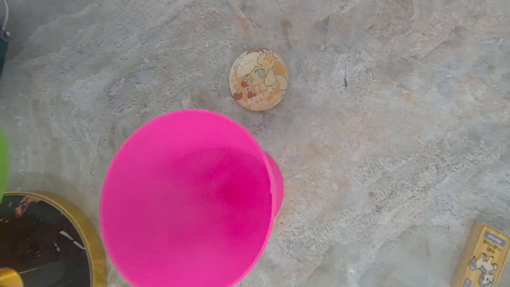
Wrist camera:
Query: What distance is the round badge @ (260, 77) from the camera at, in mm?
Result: Somewhere near 340 millimetres.
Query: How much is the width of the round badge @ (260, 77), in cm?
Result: Best guess: 5.6 centimetres.
